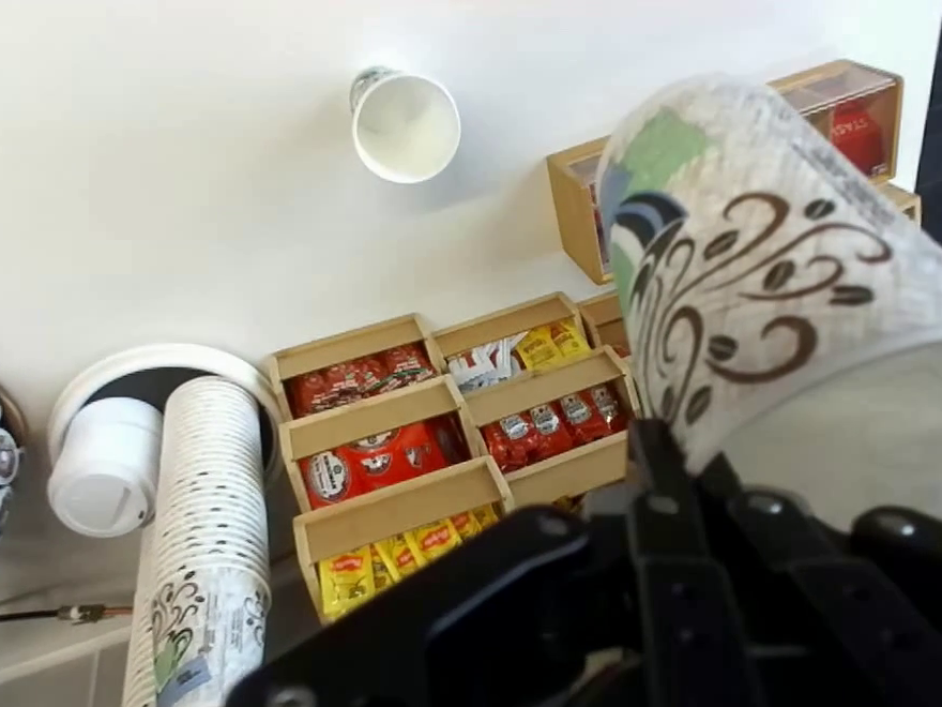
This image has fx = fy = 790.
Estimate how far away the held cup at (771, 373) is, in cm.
15.1
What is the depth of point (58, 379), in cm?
76.5
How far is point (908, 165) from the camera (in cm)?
98.0
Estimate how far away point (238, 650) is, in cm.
54.4
